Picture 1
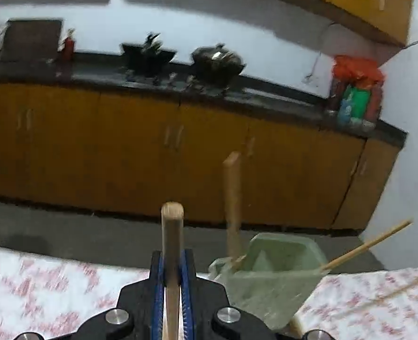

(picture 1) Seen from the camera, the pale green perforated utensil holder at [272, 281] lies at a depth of 0.3 metres.
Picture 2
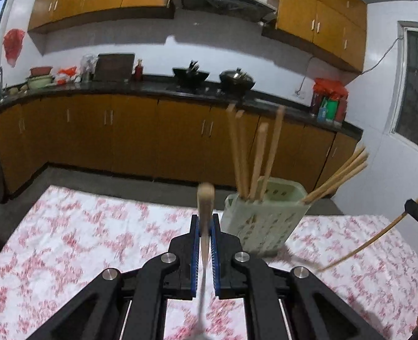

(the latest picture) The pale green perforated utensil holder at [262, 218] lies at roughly 0.3 metres from the camera.
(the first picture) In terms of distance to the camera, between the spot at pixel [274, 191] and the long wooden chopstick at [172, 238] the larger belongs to the spot at pixel [274, 191].
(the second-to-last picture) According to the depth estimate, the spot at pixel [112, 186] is 1.5 metres from the camera.
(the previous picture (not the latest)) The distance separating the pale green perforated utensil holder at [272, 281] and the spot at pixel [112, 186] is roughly 1.3 metres.
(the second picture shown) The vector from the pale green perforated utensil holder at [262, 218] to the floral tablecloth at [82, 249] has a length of 0.3 metres.
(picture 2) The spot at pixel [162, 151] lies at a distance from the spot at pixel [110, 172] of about 0.6 metres.
